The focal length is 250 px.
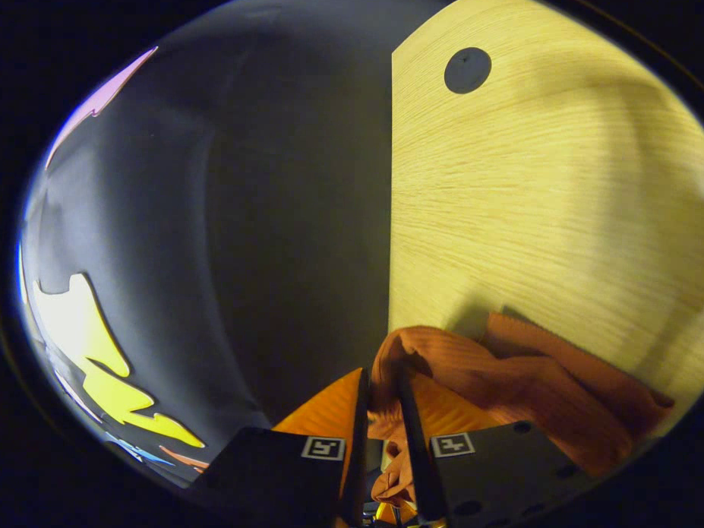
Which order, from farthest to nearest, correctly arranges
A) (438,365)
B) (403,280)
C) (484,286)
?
(403,280), (484,286), (438,365)

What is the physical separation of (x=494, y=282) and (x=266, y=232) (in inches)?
8.22

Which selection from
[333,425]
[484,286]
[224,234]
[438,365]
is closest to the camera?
[333,425]

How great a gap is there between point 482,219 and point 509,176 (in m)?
0.043

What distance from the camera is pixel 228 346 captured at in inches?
9.12

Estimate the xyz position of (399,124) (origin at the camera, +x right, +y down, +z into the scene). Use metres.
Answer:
(0.052, -0.193, 0.250)

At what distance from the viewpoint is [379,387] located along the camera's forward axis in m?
0.119

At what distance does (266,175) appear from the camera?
0.716 feet

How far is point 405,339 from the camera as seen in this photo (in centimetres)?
13.7

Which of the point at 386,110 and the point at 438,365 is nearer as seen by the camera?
the point at 438,365

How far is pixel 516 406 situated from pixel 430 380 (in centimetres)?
5.9

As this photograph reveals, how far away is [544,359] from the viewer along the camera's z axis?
0.299 feet

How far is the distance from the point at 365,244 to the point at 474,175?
164 millimetres

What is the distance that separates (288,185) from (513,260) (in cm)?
21.3

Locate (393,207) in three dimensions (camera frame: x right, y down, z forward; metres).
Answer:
(0.051, -0.081, 0.301)

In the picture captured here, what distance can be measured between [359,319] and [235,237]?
0.188 meters

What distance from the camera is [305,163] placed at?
0.233 m

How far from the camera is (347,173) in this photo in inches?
10.12

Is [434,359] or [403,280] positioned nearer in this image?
[434,359]

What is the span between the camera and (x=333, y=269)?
275mm

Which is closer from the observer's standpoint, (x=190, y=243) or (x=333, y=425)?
(x=333, y=425)

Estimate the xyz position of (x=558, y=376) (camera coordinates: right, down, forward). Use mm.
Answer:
(105, 67, 80)

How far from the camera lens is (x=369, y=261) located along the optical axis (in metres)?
0.299
